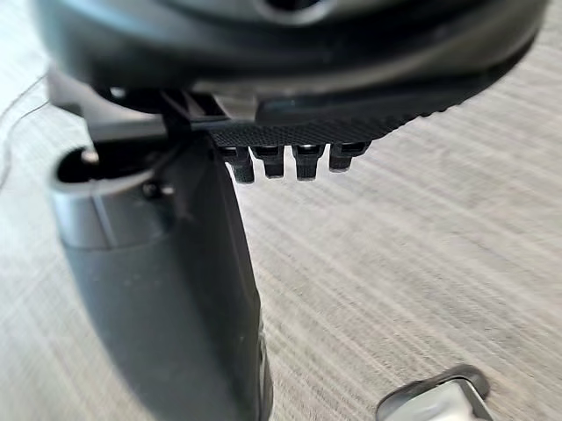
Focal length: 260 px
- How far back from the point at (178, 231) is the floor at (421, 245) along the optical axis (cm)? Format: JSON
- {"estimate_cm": 54.9}
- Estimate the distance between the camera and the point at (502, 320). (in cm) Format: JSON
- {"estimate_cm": 52.1}
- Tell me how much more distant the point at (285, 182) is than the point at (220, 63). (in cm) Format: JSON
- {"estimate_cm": 67.7}
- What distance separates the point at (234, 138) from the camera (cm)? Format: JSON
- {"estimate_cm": 7.7}
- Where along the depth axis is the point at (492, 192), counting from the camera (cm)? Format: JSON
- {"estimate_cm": 61.5}
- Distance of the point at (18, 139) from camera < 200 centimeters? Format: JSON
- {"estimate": true}
